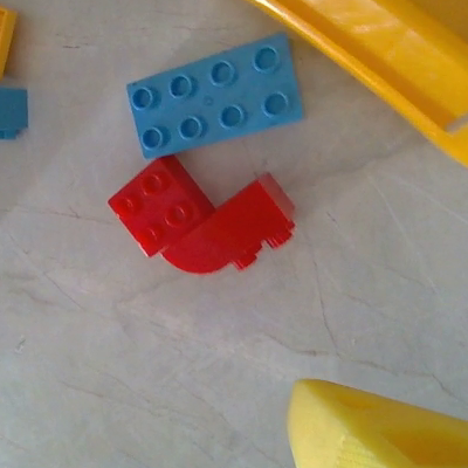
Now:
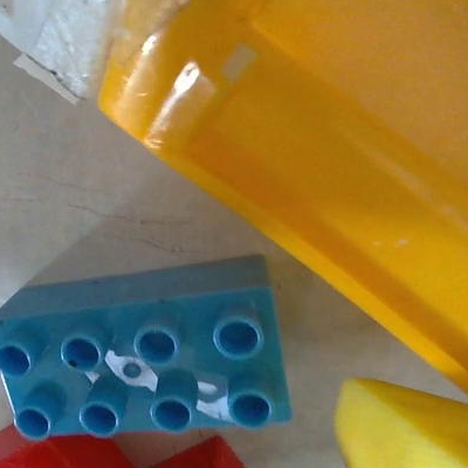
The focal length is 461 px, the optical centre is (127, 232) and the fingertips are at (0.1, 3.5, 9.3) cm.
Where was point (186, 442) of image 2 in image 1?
[245, 180]
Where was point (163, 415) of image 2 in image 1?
[226, 117]
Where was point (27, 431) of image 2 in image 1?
[147, 143]
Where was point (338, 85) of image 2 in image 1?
out of view
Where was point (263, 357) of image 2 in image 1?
[282, 69]
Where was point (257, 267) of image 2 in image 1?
[282, 36]
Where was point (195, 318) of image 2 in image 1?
[243, 55]
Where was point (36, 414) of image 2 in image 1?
[153, 131]
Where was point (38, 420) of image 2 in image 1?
[154, 134]
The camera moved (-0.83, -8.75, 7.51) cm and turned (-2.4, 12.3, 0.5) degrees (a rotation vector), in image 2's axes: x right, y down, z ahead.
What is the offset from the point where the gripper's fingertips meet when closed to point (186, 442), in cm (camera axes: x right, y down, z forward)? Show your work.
In image 1: (245, 180)
Lens distortion: small
Corrected for the turn = (245, 180) rotated by (2.4, -12.3, -0.5) degrees = (143, 162)
Disparity in y = 162 − 442 = -280 px
Pixels from centre = 162 − 232 = -70 px
Depth = (focal length × move down − pixels from centre × move ahead) / disparity = (461 × (-8.75) − (-70) × 7.51) / (-280) = (-4033.75 − (-525.7)) / (-280) = -3508.05 / (-280) = 12.5 cm
Right of the camera = (x − centre x) × depth / focal length = (186 − 127) × 12.5 / 461 = 1.6 cm
Down from the camera = (y − centre y) × depth / focal length = (442 − 232) × 12.5 / 461 = 5.7 cm
Offset = (right, down, depth) − fingertips = (1.6, 5.7, 12.5) − (0.1, 3.5, 9.3) = (1.5, 2.2, 3.2) cm
Would closing now pinch that exact spot? no
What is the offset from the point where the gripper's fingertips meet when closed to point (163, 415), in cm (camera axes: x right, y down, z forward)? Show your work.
In image 1: (226, 117)
Lens distortion: small
Corrected for the turn = (226, 117) rotated by (2.4, -12.3, -0.5) degrees = (125, 99)
Disparity in y = 99 − 415 = -316 px
Pixels from centre = 99 − 232 = -133 px
Depth = (focal length × move down − pixels from centre × move ahead) / disparity = (461 × (-8.75) − (-133) × 7.51) / (-316) = (-4033.75 − (-998.83)) / (-316) = -3034.92 / (-316) = 9.6 cm
Right of the camera = (x − centre x) × depth / focal length = (163 − 127) × 9.6 / 461 = 0.7 cm
Down from the camera = (y − centre y) × depth / focal length = (415 − 232) × 9.6 / 461 = 3.8 cm
Offset = (right, down, depth) − fingertips = (0.7, 3.8, 9.6) − (0.1, 3.5, 9.3) = (0.6, 0.3, 0.3) cm
Would closing now pinch that exact spot? yes
